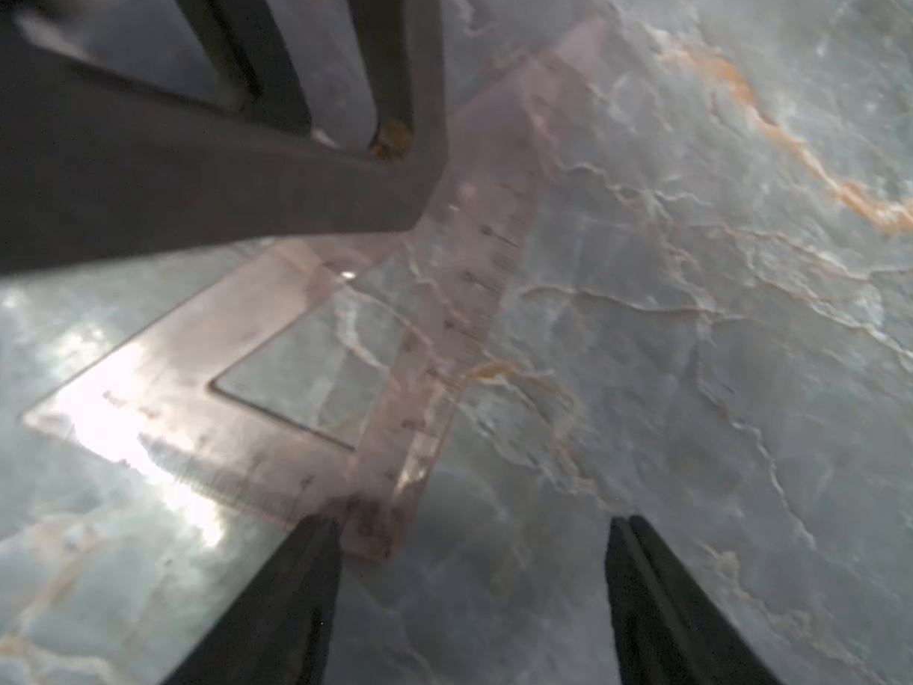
- lateral correction for the brownish ruler: Left
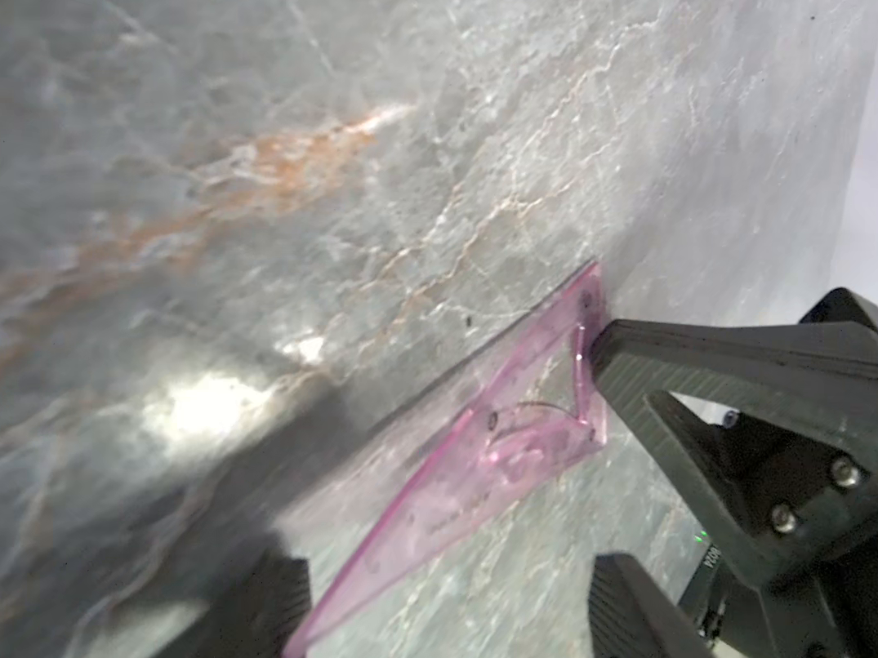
- lateral correction for the purple triangle ruler: Right
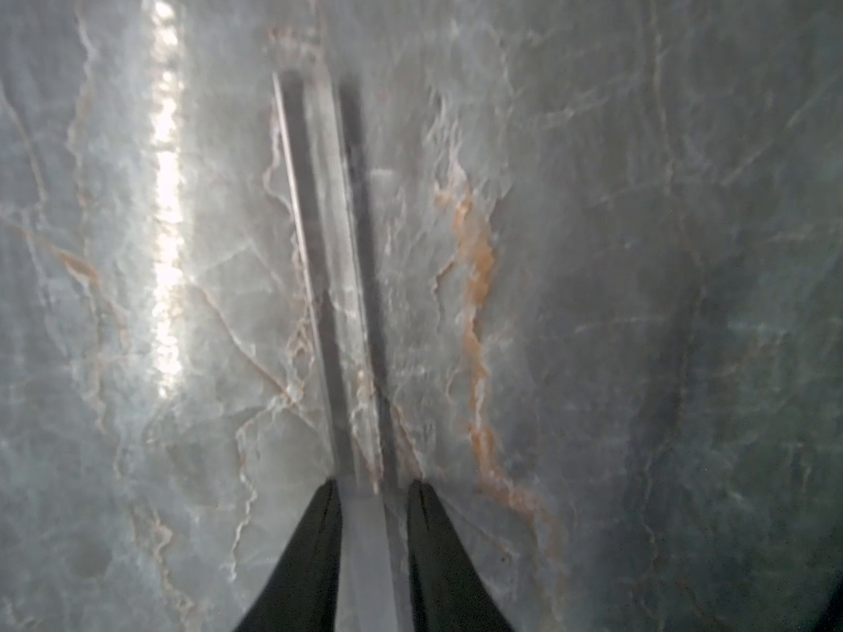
- lateral correction for the greyish stencil ruler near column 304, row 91: Left
